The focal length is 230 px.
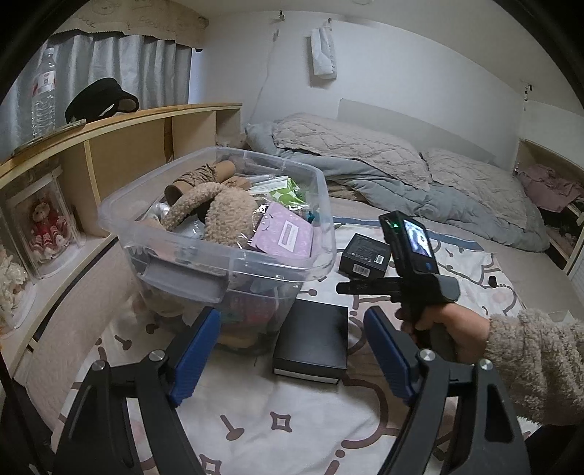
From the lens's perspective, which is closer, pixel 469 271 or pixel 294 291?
pixel 294 291

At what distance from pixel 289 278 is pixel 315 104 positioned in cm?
121.6

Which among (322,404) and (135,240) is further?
(322,404)

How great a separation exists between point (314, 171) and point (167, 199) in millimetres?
298

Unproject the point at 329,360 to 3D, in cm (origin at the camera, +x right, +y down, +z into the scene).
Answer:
(5.0, 13.9, 25.5)

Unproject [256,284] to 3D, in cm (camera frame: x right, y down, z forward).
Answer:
(-3.1, 3.2, 20.6)

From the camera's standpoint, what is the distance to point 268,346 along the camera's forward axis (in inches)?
12.39

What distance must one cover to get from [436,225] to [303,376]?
2.670 ft

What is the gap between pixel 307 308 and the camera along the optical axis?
32.7 cm

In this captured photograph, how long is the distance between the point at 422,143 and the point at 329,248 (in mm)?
1297

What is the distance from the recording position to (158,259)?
0.598ft

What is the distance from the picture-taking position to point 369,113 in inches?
40.54

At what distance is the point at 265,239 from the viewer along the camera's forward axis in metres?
0.229

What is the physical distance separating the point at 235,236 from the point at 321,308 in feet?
0.579

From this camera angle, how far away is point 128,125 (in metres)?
0.392

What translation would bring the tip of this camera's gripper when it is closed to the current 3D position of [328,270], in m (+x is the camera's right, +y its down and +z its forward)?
(0.034, -0.017, 0.063)

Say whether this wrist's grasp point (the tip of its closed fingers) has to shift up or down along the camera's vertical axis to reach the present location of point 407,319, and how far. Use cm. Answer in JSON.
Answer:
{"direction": "down", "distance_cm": 4.6}

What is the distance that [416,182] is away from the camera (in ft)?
2.595

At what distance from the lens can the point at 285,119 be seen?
92.8 cm

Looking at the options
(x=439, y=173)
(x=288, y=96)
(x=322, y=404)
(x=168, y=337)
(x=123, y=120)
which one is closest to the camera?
(x=322, y=404)

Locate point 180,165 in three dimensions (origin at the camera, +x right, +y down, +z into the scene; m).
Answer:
(-0.187, -0.144, 0.330)

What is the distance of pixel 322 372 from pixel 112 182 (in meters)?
0.895

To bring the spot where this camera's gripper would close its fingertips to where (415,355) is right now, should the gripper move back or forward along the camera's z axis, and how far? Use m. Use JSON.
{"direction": "back", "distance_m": 0.060}

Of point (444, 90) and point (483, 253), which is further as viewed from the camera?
point (444, 90)

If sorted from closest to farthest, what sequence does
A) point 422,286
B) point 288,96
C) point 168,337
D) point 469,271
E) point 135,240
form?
point 135,240, point 422,286, point 168,337, point 469,271, point 288,96

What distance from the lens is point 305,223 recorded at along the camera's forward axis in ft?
0.941

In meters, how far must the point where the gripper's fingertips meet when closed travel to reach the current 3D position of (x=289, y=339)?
0.171
